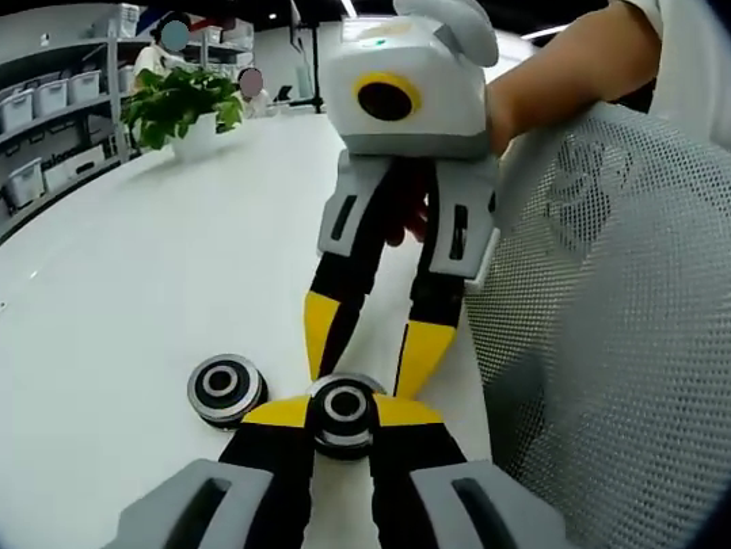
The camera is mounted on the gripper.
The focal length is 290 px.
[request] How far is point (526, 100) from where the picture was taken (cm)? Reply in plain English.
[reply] The distance between the lens and point (526, 100) is 17.3 cm.
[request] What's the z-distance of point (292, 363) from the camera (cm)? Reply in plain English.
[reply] The range from the camera to point (292, 363) is 16.4 cm.
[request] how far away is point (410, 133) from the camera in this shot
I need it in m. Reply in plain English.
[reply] Point (410, 133) sits 0.119 m from the camera.
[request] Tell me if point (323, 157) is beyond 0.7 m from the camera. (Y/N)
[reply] N.
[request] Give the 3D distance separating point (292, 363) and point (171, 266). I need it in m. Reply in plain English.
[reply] The actual distance between point (292, 363) and point (171, 266) is close to 0.180 m.
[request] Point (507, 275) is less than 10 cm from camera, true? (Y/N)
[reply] N.
